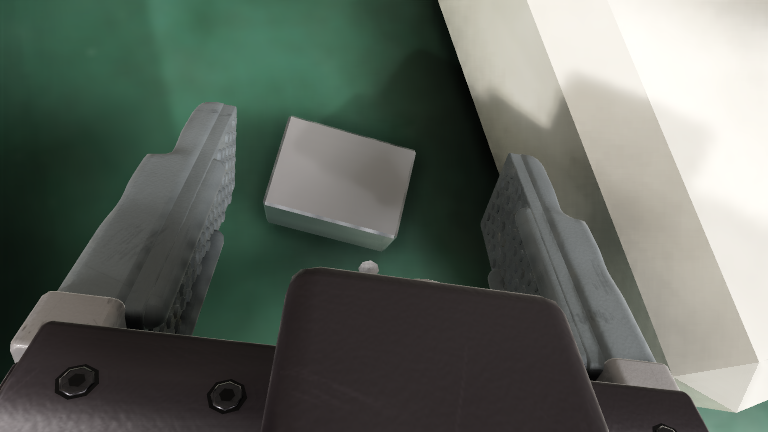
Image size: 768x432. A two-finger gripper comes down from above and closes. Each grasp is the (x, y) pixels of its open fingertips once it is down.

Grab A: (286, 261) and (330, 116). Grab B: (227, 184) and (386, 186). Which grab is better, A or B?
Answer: A

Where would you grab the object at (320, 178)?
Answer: [[318, 262], [354, 129]]

